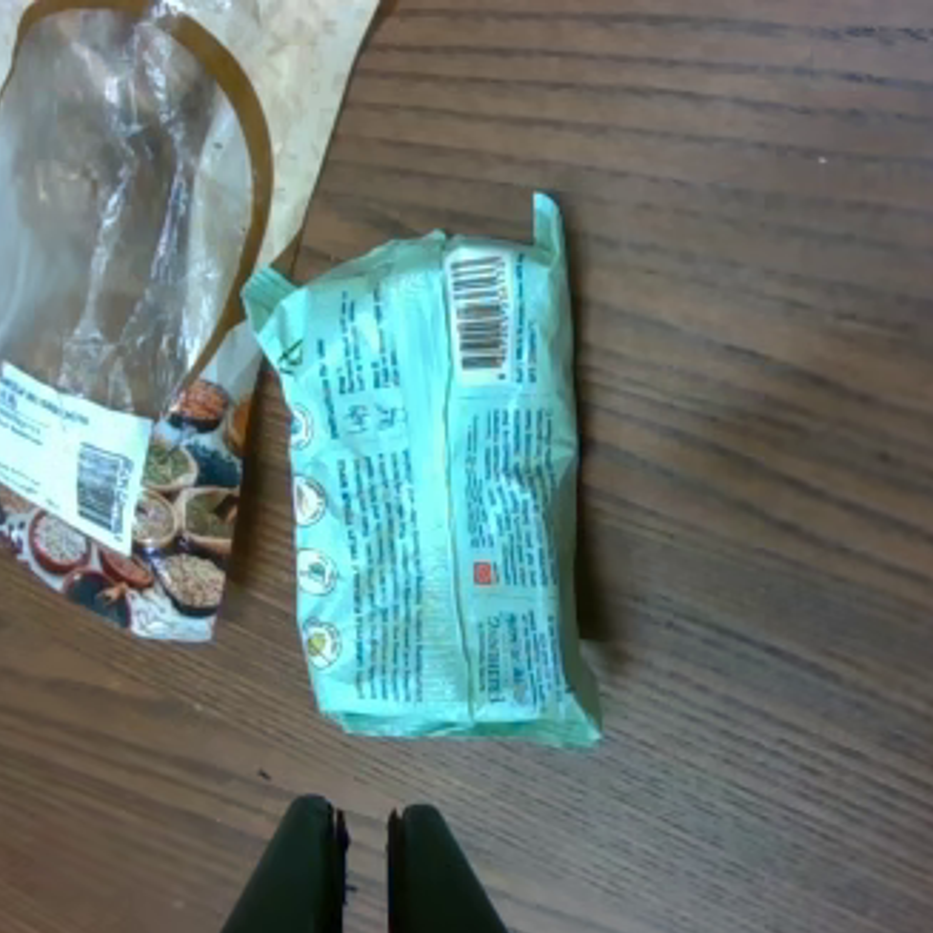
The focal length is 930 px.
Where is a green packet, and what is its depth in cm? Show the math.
Pixel: (415, 346)
Edges: (400, 239), (455, 736)
Size in the image = √((455 − 400)² + (736 − 239)²) = 500 px
Real size ≈ 11.8 cm
Depth = focal length × real size / size in the image = 930 × 11.8 / 500 = 21.9 cm
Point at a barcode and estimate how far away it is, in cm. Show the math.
Pixel: (477, 275)
Edges: (477, 258), (477, 369)
Size in the image = 369 − 258 = 111 px
Real size ≈ 2.4 cm
Depth = focal length × real size / size in the image = 930 × 2.4 / 111 = 20.1 cm
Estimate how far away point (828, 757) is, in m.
0.22
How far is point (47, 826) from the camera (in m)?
0.35
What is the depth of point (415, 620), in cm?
22.2
